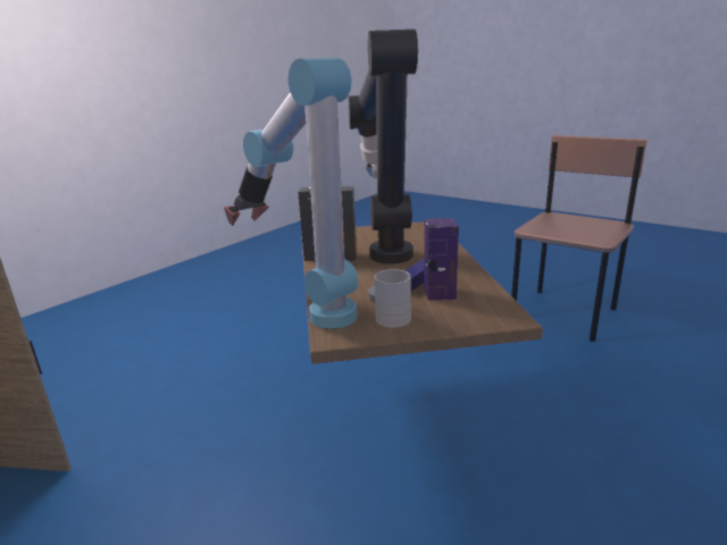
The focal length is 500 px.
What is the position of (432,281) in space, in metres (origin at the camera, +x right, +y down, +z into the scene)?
(0.165, 0.020, 1.194)

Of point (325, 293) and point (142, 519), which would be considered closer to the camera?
point (325, 293)

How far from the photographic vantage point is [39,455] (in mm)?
1627

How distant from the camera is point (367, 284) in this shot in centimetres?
132.1

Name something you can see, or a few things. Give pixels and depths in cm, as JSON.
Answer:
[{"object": "mug", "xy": [393, 298], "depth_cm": 106.8}, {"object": "box", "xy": [441, 259], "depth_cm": 117.4}]

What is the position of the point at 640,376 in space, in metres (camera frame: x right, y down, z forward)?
(1.116, 0.419, 2.004)

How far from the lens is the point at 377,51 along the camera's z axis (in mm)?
1159

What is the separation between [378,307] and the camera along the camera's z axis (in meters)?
1.095

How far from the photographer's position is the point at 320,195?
1004mm

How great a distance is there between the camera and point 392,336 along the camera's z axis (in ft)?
3.474

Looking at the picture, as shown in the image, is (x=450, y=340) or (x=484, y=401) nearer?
(x=450, y=340)

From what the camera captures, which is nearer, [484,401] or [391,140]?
[391,140]

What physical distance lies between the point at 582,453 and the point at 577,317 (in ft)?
3.285

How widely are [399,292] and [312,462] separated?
850mm

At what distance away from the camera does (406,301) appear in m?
1.083

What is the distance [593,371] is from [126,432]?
6.021ft

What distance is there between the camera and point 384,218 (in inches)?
55.53

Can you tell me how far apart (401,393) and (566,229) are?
110.2cm
